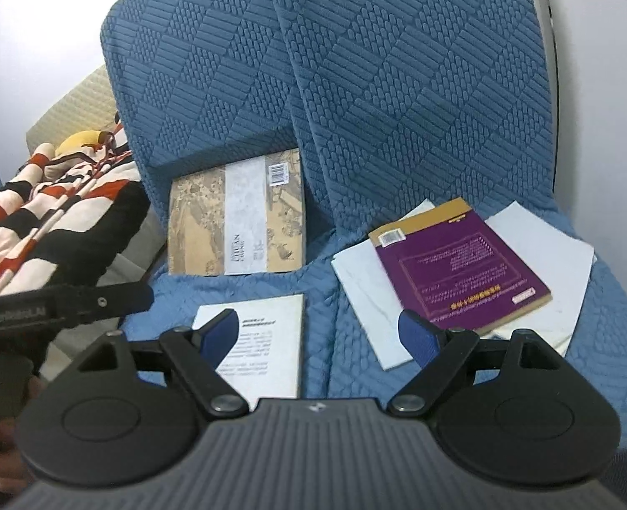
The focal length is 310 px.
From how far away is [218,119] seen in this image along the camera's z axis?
43.7cm

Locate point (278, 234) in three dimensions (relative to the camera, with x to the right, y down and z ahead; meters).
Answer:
(-0.052, -0.031, 0.463)

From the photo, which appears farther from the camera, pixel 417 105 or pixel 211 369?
pixel 417 105

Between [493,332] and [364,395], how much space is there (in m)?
0.141

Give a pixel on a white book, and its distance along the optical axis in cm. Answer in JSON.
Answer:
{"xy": [264, 345], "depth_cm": 33.7}

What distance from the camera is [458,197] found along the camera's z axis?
16.71 inches

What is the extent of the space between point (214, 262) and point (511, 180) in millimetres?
482

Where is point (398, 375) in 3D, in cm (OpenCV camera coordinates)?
(8.1, 11.6, 27.6)

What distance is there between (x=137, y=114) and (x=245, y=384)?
0.478 m

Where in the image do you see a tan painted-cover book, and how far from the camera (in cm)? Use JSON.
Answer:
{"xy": [237, 218], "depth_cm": 48.9}

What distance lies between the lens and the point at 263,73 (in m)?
0.387

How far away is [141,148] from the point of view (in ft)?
1.585

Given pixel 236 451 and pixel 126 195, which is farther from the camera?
pixel 126 195

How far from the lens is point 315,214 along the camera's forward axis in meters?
0.479

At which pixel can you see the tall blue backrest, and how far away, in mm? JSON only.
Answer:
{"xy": [355, 86], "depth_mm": 354}

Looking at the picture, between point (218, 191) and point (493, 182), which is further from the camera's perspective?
point (218, 191)

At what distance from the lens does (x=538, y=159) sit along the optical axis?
35.3 cm

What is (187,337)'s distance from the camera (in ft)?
0.304

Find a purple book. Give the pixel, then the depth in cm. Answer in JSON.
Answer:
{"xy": [460, 270], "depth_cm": 33.0}

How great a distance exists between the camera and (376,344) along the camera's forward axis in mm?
311

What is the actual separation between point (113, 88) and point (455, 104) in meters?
0.567
